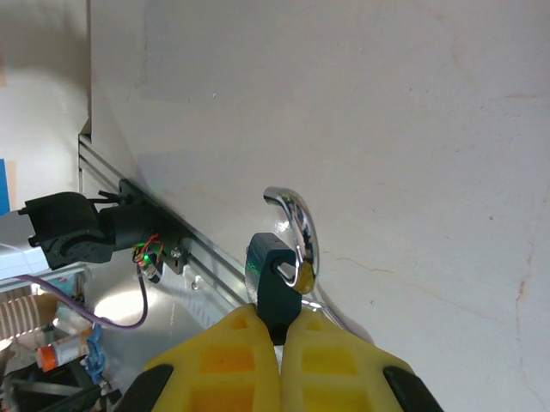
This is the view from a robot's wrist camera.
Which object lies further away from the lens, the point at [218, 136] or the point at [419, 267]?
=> The point at [218, 136].
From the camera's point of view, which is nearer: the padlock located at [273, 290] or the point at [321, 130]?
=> The padlock located at [273, 290].
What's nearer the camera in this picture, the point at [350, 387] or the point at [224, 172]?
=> The point at [350, 387].
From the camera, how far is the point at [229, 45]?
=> 33.2 cm.
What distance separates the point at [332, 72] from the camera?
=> 25.5 cm.
